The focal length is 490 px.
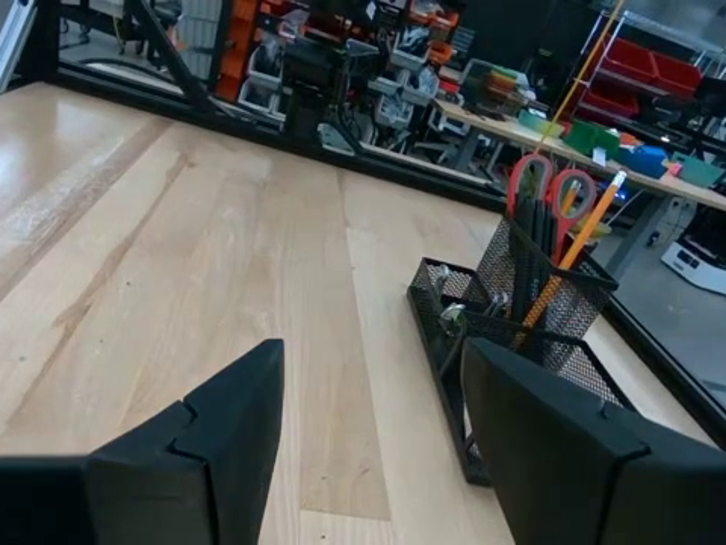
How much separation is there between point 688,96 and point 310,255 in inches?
181.60

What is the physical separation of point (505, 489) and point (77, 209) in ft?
1.335

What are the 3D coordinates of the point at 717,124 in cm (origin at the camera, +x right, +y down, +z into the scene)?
(269.5, -112.6, 392.4)

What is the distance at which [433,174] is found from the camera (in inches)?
31.26

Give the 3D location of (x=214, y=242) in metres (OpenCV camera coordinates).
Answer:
(-0.130, -0.026, 0.417)

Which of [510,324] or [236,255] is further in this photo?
[236,255]

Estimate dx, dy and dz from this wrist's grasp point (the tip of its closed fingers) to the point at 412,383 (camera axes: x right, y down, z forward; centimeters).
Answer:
(3.2, 6.0, 24.0)

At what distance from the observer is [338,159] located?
716 mm

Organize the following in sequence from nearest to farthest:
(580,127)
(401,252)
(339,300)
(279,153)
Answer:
(339,300) < (401,252) < (279,153) < (580,127)

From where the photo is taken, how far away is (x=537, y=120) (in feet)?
8.762

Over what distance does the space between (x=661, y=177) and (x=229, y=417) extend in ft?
9.715

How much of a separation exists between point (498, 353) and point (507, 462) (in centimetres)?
2.0

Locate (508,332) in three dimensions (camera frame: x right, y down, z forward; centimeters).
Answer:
(10.4, 4.3, 35.9)

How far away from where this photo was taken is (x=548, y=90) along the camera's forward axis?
4.040 meters

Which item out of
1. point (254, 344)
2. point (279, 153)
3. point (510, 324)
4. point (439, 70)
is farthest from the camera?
point (439, 70)

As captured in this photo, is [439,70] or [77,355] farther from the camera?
[439,70]

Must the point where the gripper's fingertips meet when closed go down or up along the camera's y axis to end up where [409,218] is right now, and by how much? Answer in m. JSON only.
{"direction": "up", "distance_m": 0.088}

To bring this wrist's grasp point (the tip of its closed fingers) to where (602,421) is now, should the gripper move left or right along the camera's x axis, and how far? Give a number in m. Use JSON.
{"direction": "right", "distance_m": 0.031}

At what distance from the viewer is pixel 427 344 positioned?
386mm

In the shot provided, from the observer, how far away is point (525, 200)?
41.0cm

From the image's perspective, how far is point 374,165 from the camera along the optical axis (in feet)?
2.392

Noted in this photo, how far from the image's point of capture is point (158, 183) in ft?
1.563

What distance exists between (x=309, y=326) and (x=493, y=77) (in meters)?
2.607

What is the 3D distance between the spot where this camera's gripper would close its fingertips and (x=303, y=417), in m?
0.192

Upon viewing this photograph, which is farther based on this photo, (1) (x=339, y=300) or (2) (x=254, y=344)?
(1) (x=339, y=300)

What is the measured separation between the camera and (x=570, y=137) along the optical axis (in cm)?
253.8

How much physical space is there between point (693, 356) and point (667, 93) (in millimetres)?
2348
